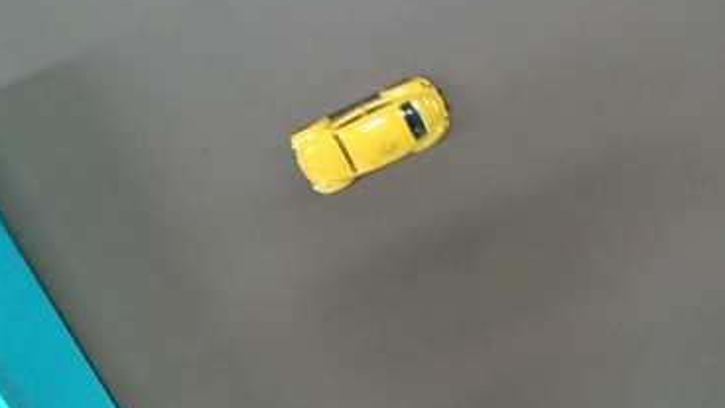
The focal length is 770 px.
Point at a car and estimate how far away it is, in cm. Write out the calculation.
Position in the image: (371, 135)
Opposite edges: (300, 169), (444, 101)
Size in pixels = √((444 − 300)² + (169 − 101)²) = 159 px
Actual size ≈ 10.6 cm
Distance from the camera = focal length × actual size / size in pixels = 770 × 10.6 / 159 = 51.3 cm
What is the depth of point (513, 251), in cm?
55.1
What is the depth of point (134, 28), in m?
0.497
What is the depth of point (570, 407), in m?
0.589
